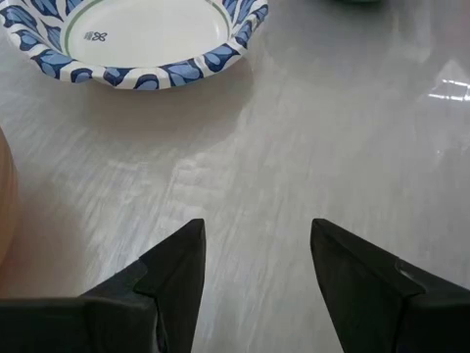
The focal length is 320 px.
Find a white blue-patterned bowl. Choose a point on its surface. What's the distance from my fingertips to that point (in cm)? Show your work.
Where the fingertips would meet: at (258, 235), depth ≈ 11.0 cm
White blue-patterned bowl: at (146, 44), depth ≈ 27.0 cm
Forward = object depth - fingertip depth = 27.0 - 11.0 = 16.0 cm
Right of the fingertips ≈ -8.1 cm
Down from the fingertips ≈ -13.4 cm
Distance = √(forward² + right² + down²) = √(16.0² + (-8.1)² + (-13.4)²) = 22.4 cm
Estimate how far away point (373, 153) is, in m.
0.232
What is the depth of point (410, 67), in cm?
28.7
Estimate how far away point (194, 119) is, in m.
0.240
